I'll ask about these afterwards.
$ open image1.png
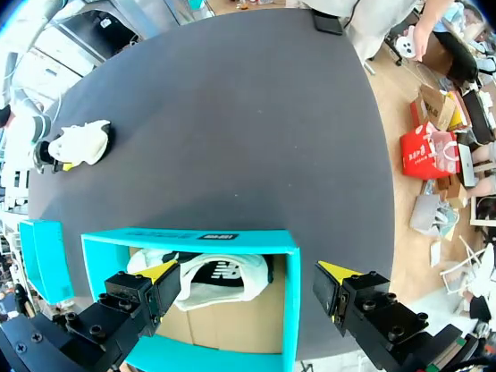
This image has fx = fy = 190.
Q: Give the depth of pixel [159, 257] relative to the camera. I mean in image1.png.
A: The camera is 290 millimeters from pixel [159, 257].
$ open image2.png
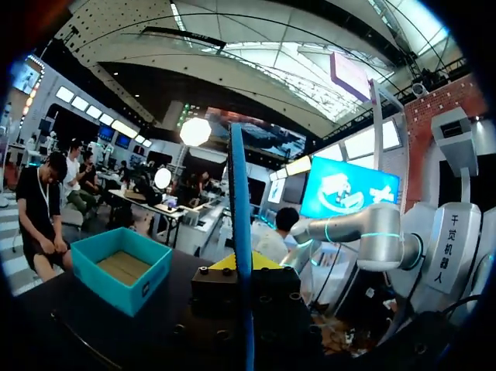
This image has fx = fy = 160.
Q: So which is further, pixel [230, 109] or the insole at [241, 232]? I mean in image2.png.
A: Pixel [230, 109], by depth.
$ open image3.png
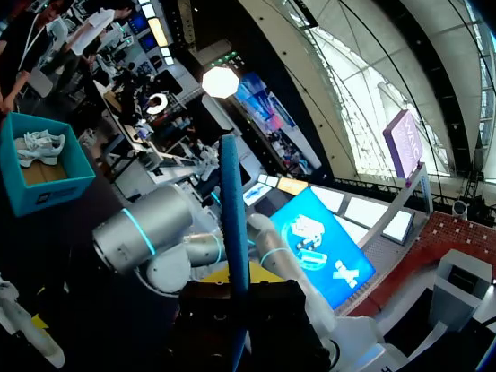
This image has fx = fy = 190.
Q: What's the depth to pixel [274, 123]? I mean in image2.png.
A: I'd estimate 5958 millimeters.
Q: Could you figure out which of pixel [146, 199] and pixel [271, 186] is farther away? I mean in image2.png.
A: That would be pixel [271, 186].
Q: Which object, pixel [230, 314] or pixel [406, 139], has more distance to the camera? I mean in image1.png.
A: Pixel [406, 139].
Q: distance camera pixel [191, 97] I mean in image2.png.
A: Depth: 5302 millimeters.
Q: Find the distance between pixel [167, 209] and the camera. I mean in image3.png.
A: Roughly 293 millimeters from the viewpoint.
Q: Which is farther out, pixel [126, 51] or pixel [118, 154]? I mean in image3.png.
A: Pixel [126, 51], it's more distant.
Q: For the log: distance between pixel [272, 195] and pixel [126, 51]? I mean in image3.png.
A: 6726 millimeters or so.
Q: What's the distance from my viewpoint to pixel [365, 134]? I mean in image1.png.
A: Maybe 327 millimeters.
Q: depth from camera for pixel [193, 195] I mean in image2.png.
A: 4989 millimeters, roughly.
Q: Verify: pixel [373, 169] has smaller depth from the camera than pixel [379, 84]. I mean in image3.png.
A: no
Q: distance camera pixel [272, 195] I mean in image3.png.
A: Pixel [272, 195] sits about 6571 millimeters away.
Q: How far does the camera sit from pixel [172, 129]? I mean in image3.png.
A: I'd say 4768 millimeters.
